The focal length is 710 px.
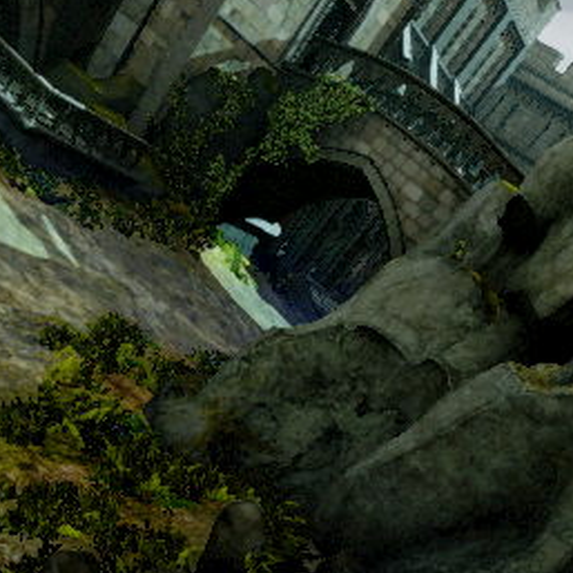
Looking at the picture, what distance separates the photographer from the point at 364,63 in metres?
23.3

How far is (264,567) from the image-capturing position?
5.78m

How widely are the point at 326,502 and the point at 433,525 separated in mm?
1220

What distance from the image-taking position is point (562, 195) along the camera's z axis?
9.19m

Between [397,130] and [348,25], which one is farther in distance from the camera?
[348,25]

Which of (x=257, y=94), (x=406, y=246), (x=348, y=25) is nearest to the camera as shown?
(x=406, y=246)

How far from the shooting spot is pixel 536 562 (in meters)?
5.54

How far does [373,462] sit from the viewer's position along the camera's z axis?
22.3 feet

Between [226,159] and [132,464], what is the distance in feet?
55.0

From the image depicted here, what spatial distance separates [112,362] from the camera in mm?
10998

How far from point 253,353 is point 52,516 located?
4.50 m

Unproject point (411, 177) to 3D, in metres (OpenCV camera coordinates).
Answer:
(3.38, -2.78, 21.48)

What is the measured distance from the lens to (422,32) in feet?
109

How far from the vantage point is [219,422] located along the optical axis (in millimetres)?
9664

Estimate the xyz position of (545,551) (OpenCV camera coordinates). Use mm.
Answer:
(2042, 2132, 5546)

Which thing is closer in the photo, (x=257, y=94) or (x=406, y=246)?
(x=406, y=246)

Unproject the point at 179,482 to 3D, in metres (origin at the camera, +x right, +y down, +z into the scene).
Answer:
(-1.23, 2.27, 7.80)

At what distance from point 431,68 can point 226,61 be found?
13.2m

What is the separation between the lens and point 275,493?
846 cm

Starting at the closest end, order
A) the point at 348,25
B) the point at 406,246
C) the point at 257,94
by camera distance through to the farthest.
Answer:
1. the point at 406,246
2. the point at 257,94
3. the point at 348,25

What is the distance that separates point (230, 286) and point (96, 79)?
286 inches

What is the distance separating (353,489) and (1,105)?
15276 millimetres
